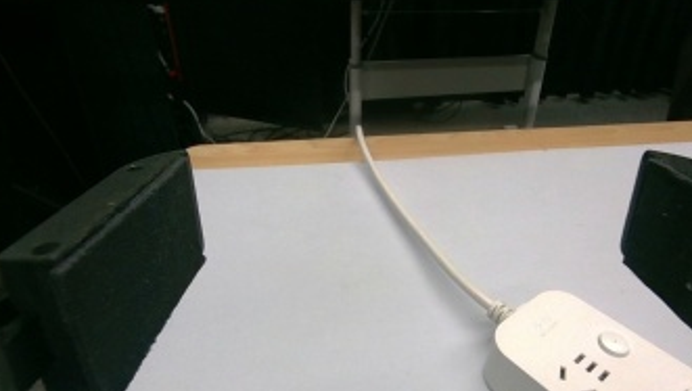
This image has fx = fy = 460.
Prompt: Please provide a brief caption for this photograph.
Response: Tabletop scene viewed between dark gripper jaws

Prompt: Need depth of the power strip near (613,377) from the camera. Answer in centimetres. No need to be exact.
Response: 21

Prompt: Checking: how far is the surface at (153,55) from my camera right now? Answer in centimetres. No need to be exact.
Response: 137

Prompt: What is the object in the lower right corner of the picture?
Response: The object in the lower right corner is a white power strip.

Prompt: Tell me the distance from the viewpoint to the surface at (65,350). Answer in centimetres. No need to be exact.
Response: 6

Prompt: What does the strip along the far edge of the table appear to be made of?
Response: The strip along the far edge of the table appears to be made of wood.

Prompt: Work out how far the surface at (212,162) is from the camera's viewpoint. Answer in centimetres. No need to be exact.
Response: 52

